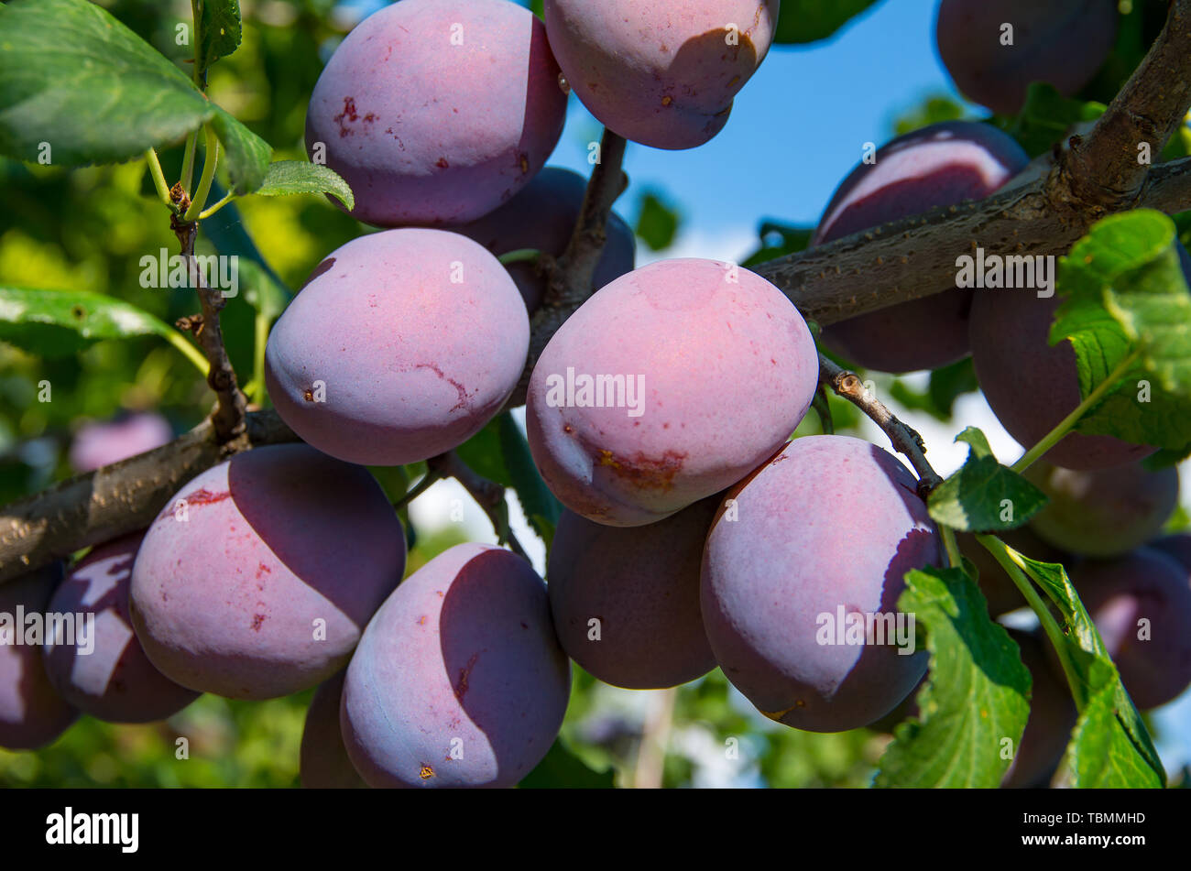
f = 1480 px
Operator: In this picture, how far from the camera is the plum located at (818, 583) in mm? Tell me briefly.
Robot: Looks like 252 millimetres.
Operator: How far does the serrated leaf located at (1096, 695) lie from the point of view of this shot in mm? Tell me briefly.
Robot: Depth: 239 millimetres.
Operator: How much distance separates the camera from the surface at (954, 644) in mm? Tell me briefly.
Robot: It's about 236 millimetres away.
Operator: Give the depth of the surface at (378, 264) relative to the camera. (in mm) Tell me briefly.
Robot: Close to 276 millimetres.
Operator: At what distance from the camera does the surface at (907, 524) appear in mm? Tell me briefly.
Robot: About 256 millimetres from the camera.
Operator: Depth of the surface at (154, 488) from the viewer in mm? Tell me briefly.
Robot: 321 millimetres, roughly.
